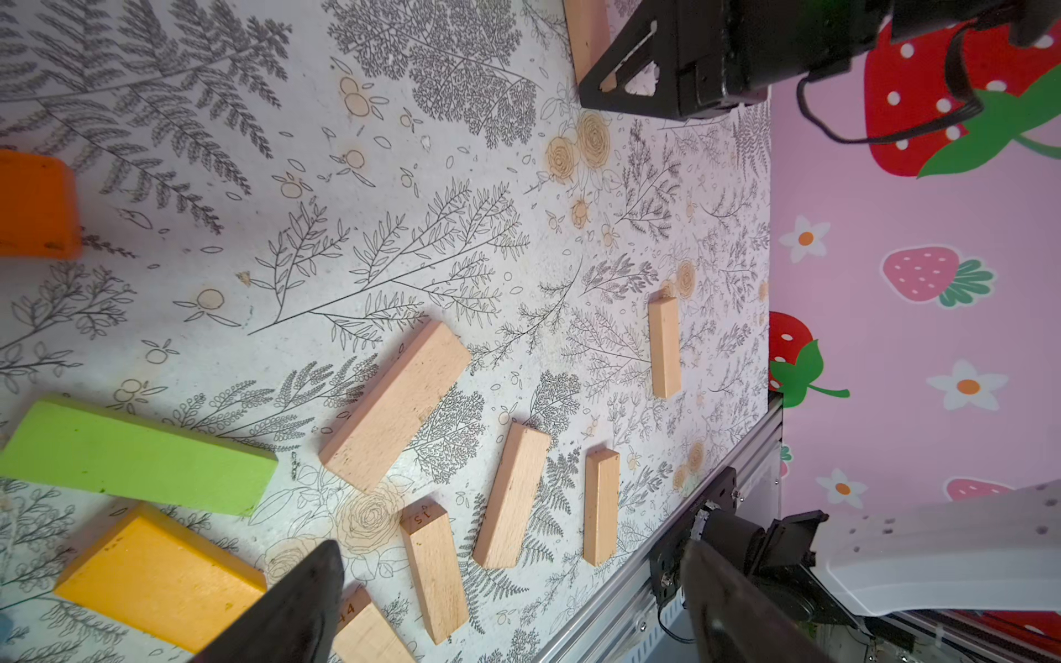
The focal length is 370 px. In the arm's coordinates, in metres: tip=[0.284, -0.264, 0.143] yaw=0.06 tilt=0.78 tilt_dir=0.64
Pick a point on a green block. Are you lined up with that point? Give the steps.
Green block: at (138, 456)
Spot straight below the gripper: (369, 438)
Gap right in the image ~ -0.082 m
Gap up in the image ~ 0.010 m, after correcting for the viewing angle (in raw pixels, the point is below the landing spot)
Image right, in the arm's axes = (cos(yaw), sin(yaw)) = (cos(0.06), sin(0.06)) = (0.998, 0.060)
Image up, in the arm's axes = (-sin(yaw), cos(yaw)) = (-0.060, 0.998)
Move = gap right * image right + gap up * image up = -0.082 * (0.998, 0.060) + 0.010 * (-0.060, 0.998) = (-0.082, 0.005) m
New position = tip + move = (0.284, -0.264) + (-0.082, 0.005) = (0.202, -0.259) m
Distance to move = sqrt((-0.082)**2 + 0.005**2) = 0.082 m
Lined up (within 0.02 m)? 0.082 >= 0.02, so no
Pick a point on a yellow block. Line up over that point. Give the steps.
Yellow block: at (155, 573)
Spot straight below the gripper: (369, 438)
Gap right in the image ~ -0.079 m
Gap up in the image ~ -0.033 m
Image right, in the arm's axes = (cos(yaw), sin(yaw)) = (cos(0.06), sin(0.06)) = (0.998, 0.060)
Image up, in the arm's axes = (-sin(yaw), cos(yaw)) = (-0.060, 0.998)
Move = gap right * image right + gap up * image up = -0.079 * (0.998, 0.060) + (-0.033) * (-0.060, 0.998) = (-0.077, -0.038) m
New position = tip + move = (0.284, -0.264) + (-0.077, -0.038) = (0.207, -0.302) m
Distance to move = sqrt((-0.077)**2 + (-0.038)**2) = 0.086 m
Lined up already (within 0.02 m)? 0.086 >= 0.02, so no
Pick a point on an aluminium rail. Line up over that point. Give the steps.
Aluminium rail: at (626, 583)
Spot straight below the gripper: (369, 438)
Gap right in the image ~ 0.253 m
Gap up in the image ~ -0.198 m
Image right, in the arm's axes = (cos(yaw), sin(yaw)) = (cos(0.06), sin(0.06)) = (0.998, 0.060)
Image up, in the arm's axes = (-sin(yaw), cos(yaw)) = (-0.060, 0.998)
Move = gap right * image right + gap up * image up = 0.253 * (0.998, 0.060) + (-0.198) * (-0.060, 0.998) = (0.264, -0.182) m
New position = tip + move = (0.284, -0.264) + (0.264, -0.182) = (0.548, -0.446) m
Distance to move = sqrt(0.264**2 + (-0.182)**2) = 0.321 m
Lined up already (within 0.02 m)? 0.321 >= 0.02, so no
